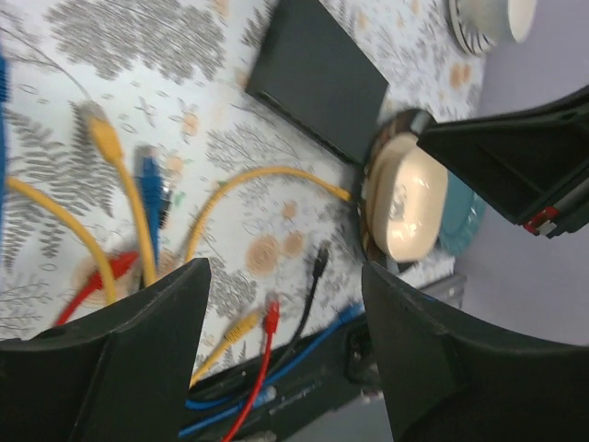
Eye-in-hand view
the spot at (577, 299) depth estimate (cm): 60.9
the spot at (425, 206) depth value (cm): 49.3
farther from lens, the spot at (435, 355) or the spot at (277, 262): spot at (277, 262)
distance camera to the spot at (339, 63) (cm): 34.3
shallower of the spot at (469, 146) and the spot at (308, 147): spot at (469, 146)
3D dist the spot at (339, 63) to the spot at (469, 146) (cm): 16.4
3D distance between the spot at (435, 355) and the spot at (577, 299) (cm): 71.7
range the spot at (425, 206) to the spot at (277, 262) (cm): 24.2
